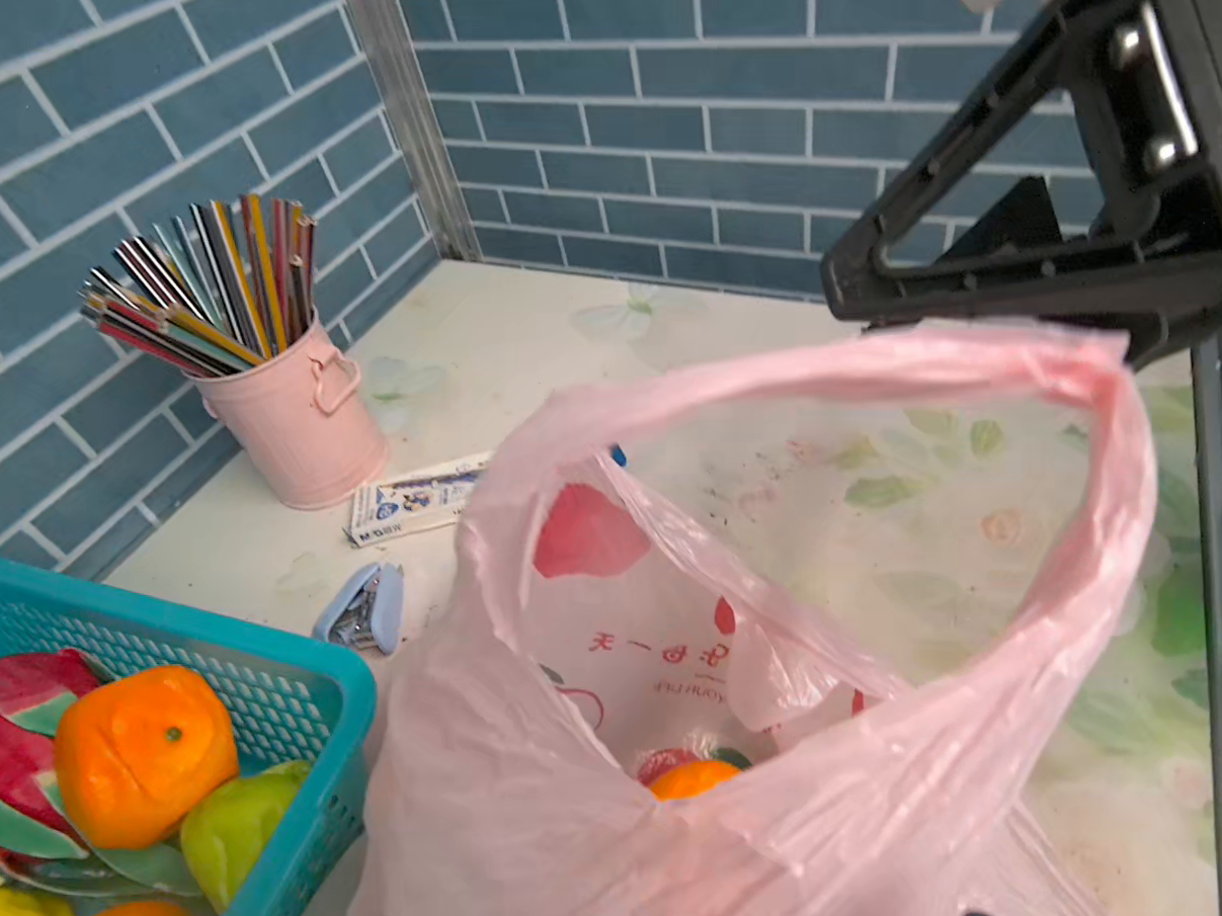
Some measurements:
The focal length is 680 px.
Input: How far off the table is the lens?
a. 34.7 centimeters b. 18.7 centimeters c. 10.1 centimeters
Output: a. 34.7 centimeters
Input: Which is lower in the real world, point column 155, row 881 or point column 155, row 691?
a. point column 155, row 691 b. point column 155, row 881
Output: b. point column 155, row 881
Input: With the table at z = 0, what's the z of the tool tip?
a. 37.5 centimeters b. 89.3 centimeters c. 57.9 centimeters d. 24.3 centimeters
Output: d. 24.3 centimeters
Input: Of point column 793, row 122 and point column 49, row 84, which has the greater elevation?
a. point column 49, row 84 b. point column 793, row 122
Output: a. point column 49, row 84
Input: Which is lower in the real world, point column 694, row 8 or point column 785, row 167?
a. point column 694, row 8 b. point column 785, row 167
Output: b. point column 785, row 167
